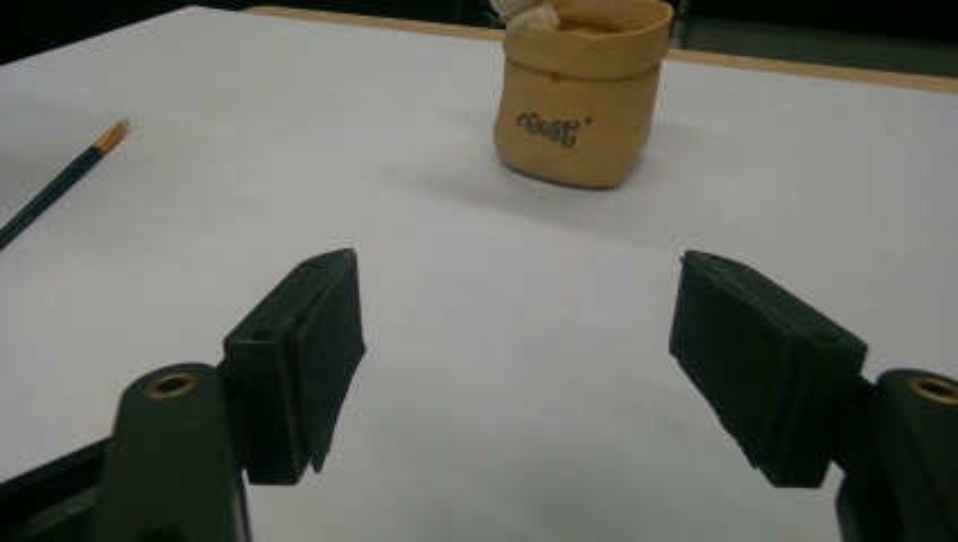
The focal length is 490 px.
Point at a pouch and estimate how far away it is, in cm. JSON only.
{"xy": [581, 95], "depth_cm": 22.1}
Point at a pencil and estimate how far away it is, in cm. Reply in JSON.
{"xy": [55, 186], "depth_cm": 28.1}
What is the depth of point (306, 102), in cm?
36.4
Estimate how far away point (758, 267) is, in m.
0.204
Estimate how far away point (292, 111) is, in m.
0.351
